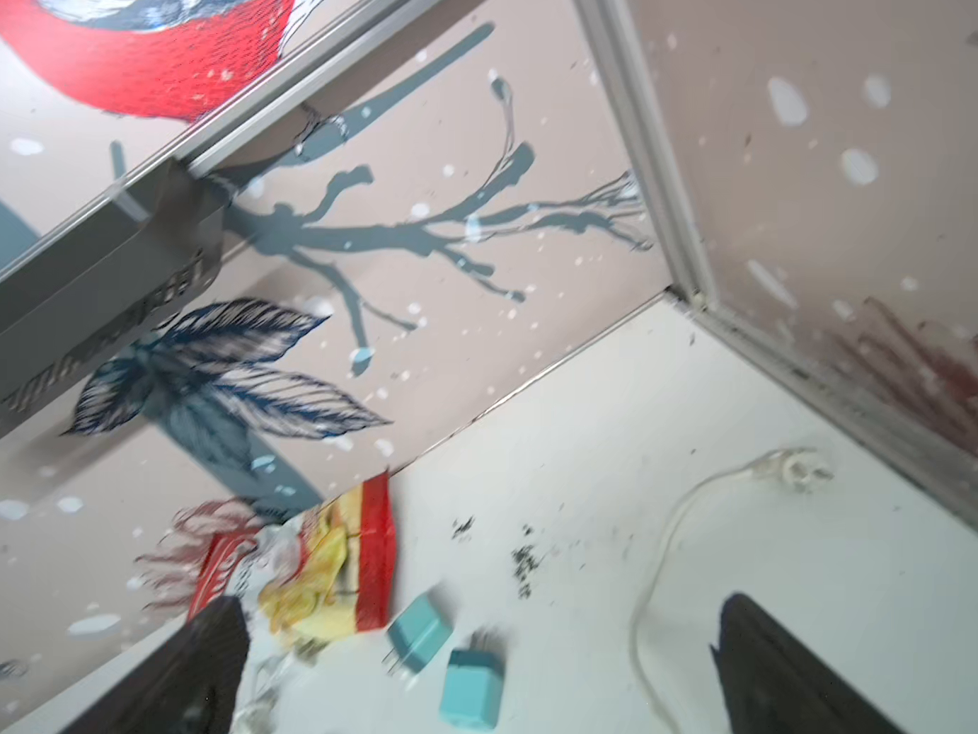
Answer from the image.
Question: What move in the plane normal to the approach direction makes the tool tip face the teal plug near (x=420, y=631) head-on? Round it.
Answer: 5 centimetres to the left, 31 centimetres down.

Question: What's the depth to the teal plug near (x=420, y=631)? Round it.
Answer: Roughly 42 centimetres.

